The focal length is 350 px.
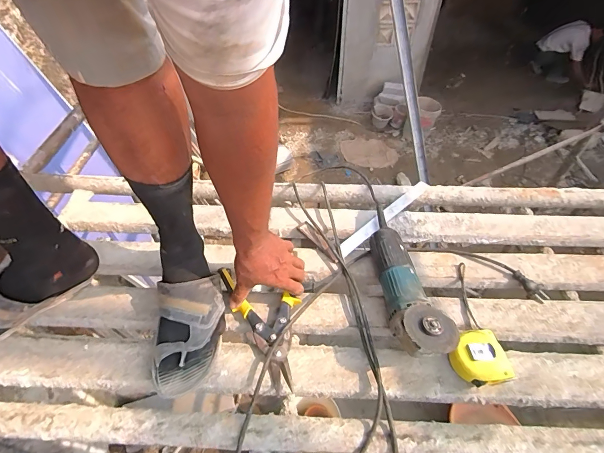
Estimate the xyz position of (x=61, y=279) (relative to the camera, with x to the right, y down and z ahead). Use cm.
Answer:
(-39.6, 8.7, 56.8)

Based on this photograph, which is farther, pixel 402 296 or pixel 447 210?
pixel 447 210

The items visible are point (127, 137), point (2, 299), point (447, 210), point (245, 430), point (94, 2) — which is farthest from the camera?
point (447, 210)

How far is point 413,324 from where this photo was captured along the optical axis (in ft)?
1.597

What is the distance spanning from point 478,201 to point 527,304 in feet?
0.843

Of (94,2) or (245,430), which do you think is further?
(245,430)

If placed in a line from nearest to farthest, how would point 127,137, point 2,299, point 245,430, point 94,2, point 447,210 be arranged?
point 94,2 → point 127,137 → point 245,430 → point 2,299 → point 447,210

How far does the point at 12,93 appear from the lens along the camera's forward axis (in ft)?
4.211

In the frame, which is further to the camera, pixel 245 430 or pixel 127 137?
pixel 245 430

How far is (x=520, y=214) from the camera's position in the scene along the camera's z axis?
2.420ft

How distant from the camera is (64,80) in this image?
174.3cm

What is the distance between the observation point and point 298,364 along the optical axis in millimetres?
533

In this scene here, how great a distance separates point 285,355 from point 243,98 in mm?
377

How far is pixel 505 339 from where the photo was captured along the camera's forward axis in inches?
22.57

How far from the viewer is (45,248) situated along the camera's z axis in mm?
540

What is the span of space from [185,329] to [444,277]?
0.459 meters

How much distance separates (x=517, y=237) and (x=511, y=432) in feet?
1.209

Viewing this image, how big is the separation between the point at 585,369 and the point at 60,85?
2.231m

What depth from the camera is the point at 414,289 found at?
1.804 feet

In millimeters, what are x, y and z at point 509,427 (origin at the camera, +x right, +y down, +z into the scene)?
(278, 270, 472)

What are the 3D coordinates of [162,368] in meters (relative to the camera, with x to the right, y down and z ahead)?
(-0.200, 0.204, 0.498)

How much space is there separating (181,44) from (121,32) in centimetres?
11.1

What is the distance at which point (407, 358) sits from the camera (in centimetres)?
54.4
